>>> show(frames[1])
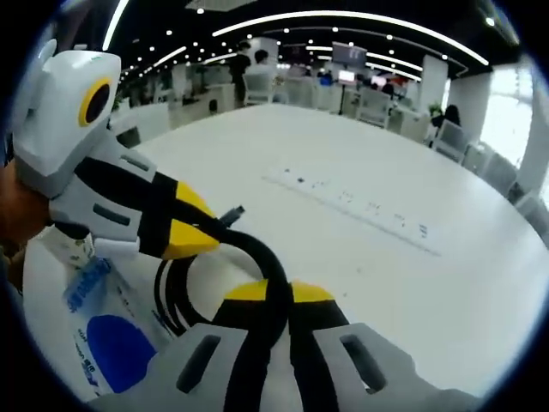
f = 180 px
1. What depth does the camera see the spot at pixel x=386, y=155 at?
About 38.9 centimetres.
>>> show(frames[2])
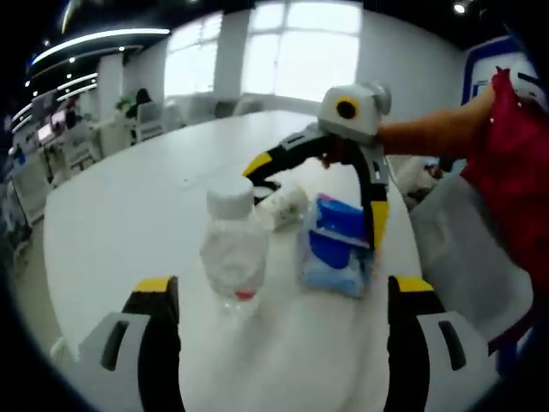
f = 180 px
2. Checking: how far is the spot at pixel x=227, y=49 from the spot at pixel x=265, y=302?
About 355.4 centimetres.
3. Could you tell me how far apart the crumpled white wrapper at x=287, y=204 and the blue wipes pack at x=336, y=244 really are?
About 11.3 centimetres.
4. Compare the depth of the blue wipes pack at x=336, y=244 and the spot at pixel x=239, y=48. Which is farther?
The spot at pixel x=239, y=48.
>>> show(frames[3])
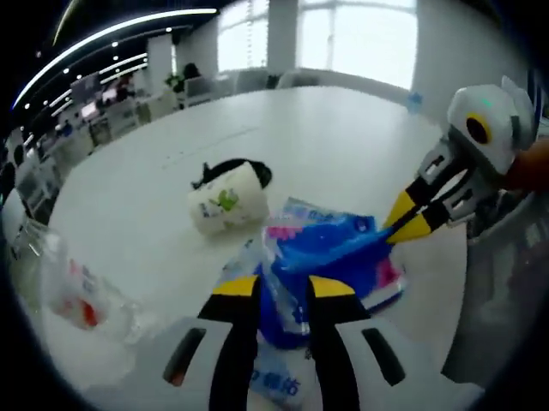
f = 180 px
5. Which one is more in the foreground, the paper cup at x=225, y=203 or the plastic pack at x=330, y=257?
The plastic pack.
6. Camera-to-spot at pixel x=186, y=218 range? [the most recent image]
About 23.0 centimetres.
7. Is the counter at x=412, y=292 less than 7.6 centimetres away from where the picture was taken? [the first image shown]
No.
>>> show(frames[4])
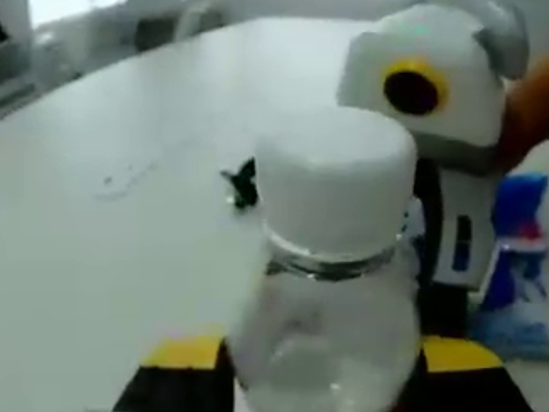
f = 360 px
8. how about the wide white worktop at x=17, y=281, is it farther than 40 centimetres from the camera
No.
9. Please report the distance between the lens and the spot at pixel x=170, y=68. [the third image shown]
About 343.3 centimetres.
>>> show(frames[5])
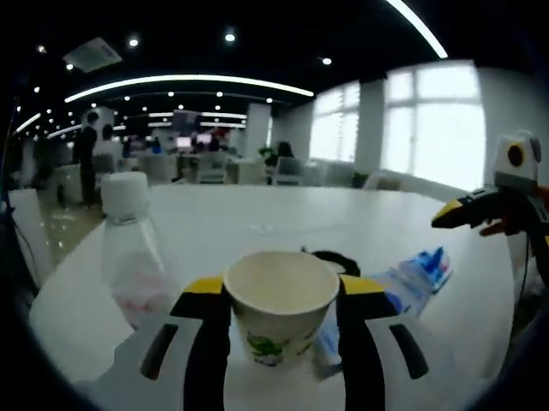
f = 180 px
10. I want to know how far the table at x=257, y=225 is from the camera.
About 47.5 centimetres.
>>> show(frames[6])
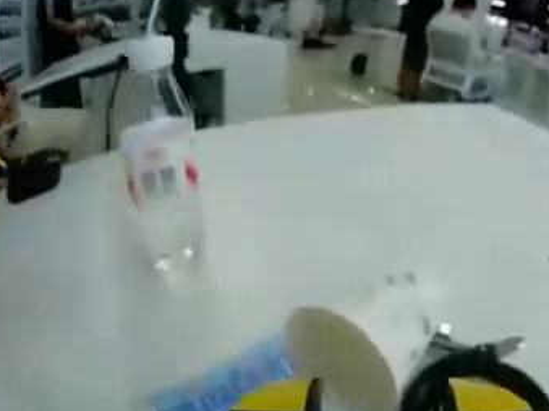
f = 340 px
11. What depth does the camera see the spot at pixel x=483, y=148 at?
About 51.4 centimetres.
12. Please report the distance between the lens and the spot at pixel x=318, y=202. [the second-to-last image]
About 78.1 centimetres.
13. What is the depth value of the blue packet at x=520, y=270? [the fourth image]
About 24.4 centimetres.
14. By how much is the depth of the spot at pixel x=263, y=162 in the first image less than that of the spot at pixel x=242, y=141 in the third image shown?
10.2 centimetres.
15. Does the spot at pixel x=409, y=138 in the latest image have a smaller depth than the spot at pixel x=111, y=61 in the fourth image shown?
Yes.
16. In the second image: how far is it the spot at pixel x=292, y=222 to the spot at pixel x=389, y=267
About 21.3 centimetres.
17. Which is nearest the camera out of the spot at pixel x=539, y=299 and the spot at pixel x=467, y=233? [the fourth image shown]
The spot at pixel x=467, y=233.
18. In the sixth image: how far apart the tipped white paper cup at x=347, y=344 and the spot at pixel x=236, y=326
About 10.2 centimetres.
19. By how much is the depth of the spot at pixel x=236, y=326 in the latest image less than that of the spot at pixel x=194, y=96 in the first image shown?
383.9 centimetres.
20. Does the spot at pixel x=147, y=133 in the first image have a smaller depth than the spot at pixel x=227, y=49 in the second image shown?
Yes.
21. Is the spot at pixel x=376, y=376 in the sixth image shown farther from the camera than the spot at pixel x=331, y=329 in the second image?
No.
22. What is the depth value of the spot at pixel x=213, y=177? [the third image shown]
About 29.0 centimetres.
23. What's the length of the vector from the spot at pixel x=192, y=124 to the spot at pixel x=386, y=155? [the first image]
About 61.3 centimetres.
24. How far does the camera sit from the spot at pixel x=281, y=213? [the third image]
About 22.5 centimetres.
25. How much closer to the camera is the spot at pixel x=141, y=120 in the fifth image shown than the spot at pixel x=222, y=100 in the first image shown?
149.0 centimetres.
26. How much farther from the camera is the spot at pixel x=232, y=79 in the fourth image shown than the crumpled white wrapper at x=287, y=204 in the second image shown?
43.7 centimetres.
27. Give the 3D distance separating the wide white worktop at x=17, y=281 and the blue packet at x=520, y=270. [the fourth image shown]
About 44.7 centimetres.
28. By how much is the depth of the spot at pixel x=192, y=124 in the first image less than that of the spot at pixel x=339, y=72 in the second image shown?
139.5 centimetres.
